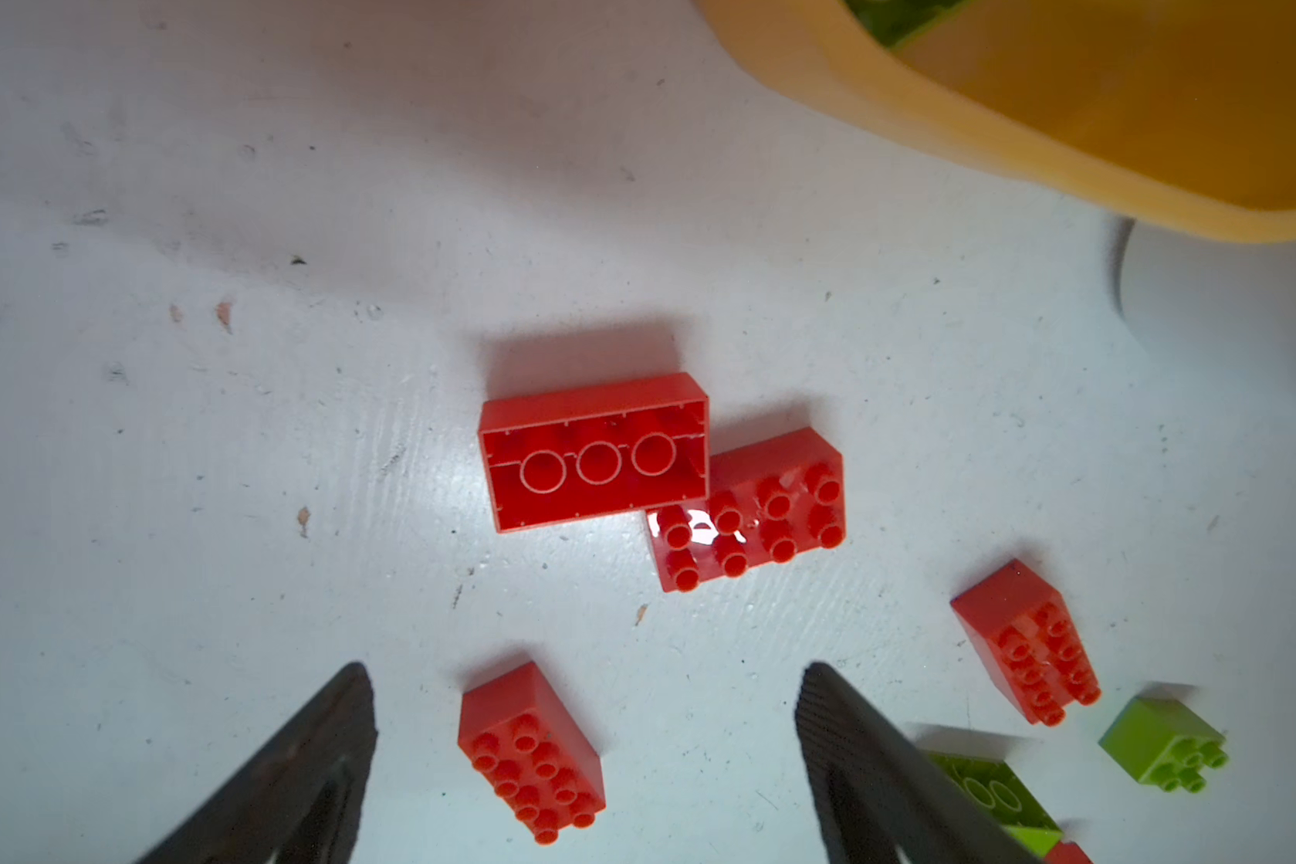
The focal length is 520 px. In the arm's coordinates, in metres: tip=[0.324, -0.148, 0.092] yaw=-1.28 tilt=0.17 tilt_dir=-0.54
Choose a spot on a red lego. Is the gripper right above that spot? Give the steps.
Red lego: at (522, 743)
Going straight down, the gripper lands at: (555, 511)
Offset right in the picture ≈ -0.013 m
Offset up in the picture ≈ -0.092 m
Picture right, in the arm's axes = (cos(yaw), sin(yaw)) = (cos(-1.28), sin(-1.28)) = (0.287, -0.958)
Picture up, in the arm's axes = (-sin(yaw), cos(yaw)) = (0.958, 0.287)
Move = offset right × picture right + offset up × picture up = -0.013 × (0.287, -0.958) + (-0.092) × (0.958, 0.287) = (-0.092, -0.014) m
Goal = tip + move = (0.324, -0.148) + (-0.092, -0.014) = (0.232, -0.162) m
Distance to move = √((-0.092)² + (-0.014)²) = 0.093 m
Lined up (within 0.02 m)? 0.093 ≥ 0.02, so no
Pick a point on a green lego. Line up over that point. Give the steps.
Green lego: at (1161, 743)
Going straight down, the gripper lands at: (555, 511)
Offset right in the picture ≈ 0.284 m
Offset up in the picture ≈ -0.145 m
Picture right, in the arm's axes = (cos(yaw), sin(yaw)) = (cos(-1.28), sin(-1.28)) = (0.287, -0.958)
Picture up, in the arm's axes = (-sin(yaw), cos(yaw)) = (0.958, 0.287)
Move = offset right × picture right + offset up × picture up = 0.284 × (0.287, -0.958) + (-0.145) × (0.958, 0.287) = (-0.057, -0.314) m
Goal = tip + move = (0.324, -0.148) + (-0.057, -0.314) = (0.267, -0.462) m
Distance to move = √((-0.057)² + (-0.314)²) = 0.319 m
Lined up to begin with (within 0.02 m)? 0.319 ≥ 0.02, so no
